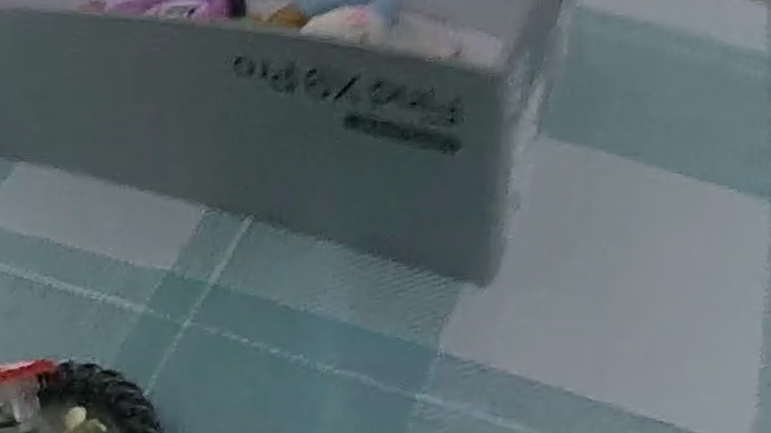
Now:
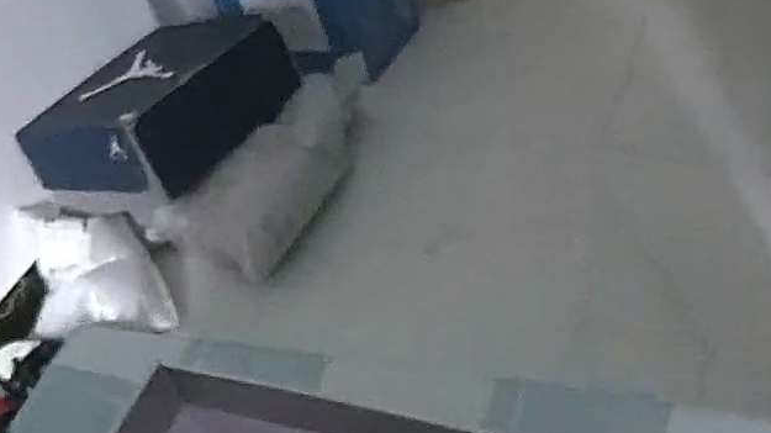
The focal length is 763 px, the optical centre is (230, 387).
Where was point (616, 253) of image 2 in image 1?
hidden
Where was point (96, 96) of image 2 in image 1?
out of view
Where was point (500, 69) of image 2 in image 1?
out of view
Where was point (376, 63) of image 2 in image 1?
out of view
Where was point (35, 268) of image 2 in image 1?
out of view
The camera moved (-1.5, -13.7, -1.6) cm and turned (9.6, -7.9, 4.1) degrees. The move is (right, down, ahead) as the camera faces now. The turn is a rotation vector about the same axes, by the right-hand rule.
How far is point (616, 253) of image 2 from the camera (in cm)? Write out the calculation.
Match in image 1: hidden, so can't triangulate
Depth ≈ 84.3 cm
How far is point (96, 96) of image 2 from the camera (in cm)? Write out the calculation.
Match in image 1: out of view, so can't triangulate
Depth ≈ 102.6 cm
